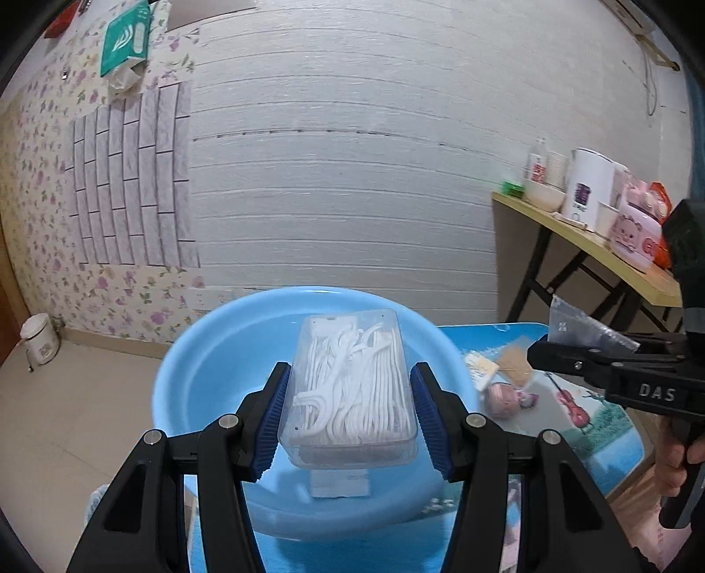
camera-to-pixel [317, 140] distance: 61 centimeters
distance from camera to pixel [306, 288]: 31 centimeters
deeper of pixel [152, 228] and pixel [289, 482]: Pixel [152, 228]
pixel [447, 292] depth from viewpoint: 88 centimeters
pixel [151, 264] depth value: 75 centimeters
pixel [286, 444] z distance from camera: 9 centimeters
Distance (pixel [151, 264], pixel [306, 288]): 79 centimeters
